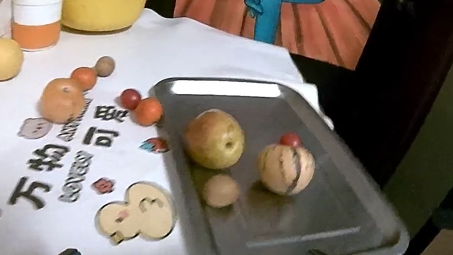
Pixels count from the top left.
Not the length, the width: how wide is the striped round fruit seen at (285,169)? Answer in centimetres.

5.1 centimetres.

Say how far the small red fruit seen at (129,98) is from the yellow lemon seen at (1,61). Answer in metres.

0.177 metres.

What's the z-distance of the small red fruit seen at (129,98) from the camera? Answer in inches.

14.9 inches.

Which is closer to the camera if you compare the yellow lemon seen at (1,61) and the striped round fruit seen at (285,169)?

The striped round fruit.

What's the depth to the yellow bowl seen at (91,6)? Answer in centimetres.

50.4 centimetres.

